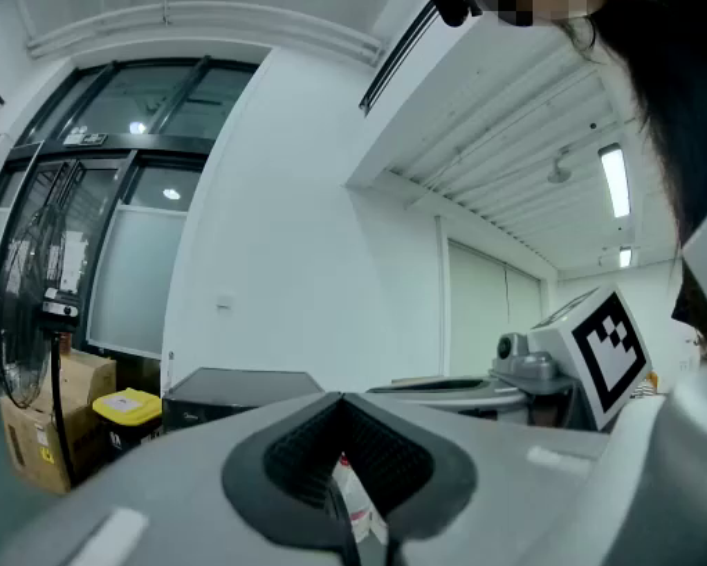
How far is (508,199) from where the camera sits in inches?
79.16

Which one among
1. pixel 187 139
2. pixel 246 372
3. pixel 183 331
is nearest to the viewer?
pixel 246 372

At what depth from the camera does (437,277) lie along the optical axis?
6.649 ft

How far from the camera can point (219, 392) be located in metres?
0.605

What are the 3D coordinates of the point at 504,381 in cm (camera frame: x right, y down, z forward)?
(10.9, 6.9, 12.4)

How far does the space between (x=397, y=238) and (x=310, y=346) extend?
1208 millimetres

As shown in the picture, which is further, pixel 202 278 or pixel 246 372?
pixel 202 278

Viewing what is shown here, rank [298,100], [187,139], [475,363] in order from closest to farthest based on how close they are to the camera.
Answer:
[187,139]
[298,100]
[475,363]

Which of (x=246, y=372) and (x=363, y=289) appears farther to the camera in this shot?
(x=363, y=289)

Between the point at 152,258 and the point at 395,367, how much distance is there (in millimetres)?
2200

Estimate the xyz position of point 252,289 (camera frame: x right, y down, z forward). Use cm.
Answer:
(-66.8, 4.3, 129.1)

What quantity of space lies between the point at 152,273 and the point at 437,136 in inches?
100.19

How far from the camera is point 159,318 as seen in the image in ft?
4.053

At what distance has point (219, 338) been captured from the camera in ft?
3.760

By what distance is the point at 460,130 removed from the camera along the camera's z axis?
4.482ft

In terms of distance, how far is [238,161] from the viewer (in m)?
1.384

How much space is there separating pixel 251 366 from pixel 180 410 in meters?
0.765

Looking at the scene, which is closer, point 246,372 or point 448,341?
point 246,372

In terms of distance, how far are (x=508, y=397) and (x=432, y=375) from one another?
77.99 inches

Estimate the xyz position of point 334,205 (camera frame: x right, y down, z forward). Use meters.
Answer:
(-0.154, -0.639, 1.661)

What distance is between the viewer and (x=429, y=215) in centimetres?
214.7

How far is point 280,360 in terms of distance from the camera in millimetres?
1280

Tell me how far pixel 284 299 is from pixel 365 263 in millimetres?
710
